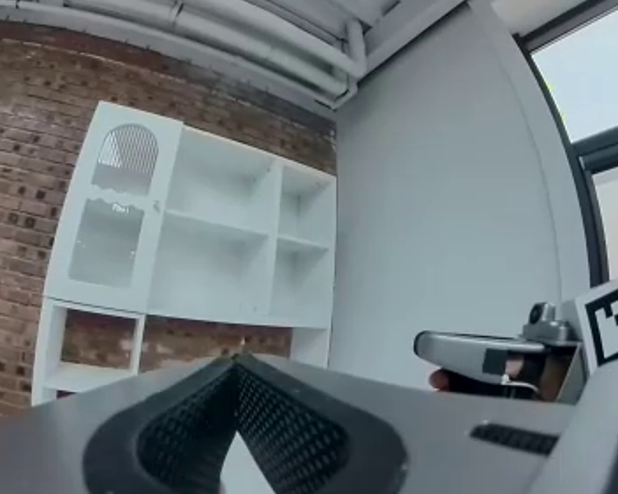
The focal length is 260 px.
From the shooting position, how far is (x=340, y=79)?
1354 mm

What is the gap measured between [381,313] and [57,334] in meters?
1.306

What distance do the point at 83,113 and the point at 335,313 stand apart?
1600mm

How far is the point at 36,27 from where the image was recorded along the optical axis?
0.585 metres

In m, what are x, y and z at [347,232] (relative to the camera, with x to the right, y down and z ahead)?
(0.216, -0.076, 1.522)

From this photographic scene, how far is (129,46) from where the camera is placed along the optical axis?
2.991ft

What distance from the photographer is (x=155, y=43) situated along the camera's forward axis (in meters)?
0.971

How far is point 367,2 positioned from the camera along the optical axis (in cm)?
117.0

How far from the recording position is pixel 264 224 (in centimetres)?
99.2

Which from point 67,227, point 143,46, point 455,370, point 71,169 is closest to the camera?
point 455,370

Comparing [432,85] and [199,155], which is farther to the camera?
[432,85]

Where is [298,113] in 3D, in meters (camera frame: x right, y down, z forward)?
(-0.033, -0.819, 1.538)

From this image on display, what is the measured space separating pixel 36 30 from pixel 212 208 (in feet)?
4.403

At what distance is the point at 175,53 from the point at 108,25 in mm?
390

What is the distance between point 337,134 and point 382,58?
0.541 metres

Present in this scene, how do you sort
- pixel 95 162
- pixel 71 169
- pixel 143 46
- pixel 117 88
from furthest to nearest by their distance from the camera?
pixel 143 46
pixel 117 88
pixel 71 169
pixel 95 162

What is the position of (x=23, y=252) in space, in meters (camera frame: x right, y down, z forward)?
(-1.015, 0.052, 0.613)

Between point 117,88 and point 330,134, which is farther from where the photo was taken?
point 330,134

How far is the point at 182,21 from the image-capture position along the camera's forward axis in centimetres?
83.4

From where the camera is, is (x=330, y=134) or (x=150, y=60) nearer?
(x=150, y=60)

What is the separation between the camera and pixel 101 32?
80.1cm

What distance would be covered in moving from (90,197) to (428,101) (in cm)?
149.0

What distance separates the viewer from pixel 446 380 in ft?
0.793
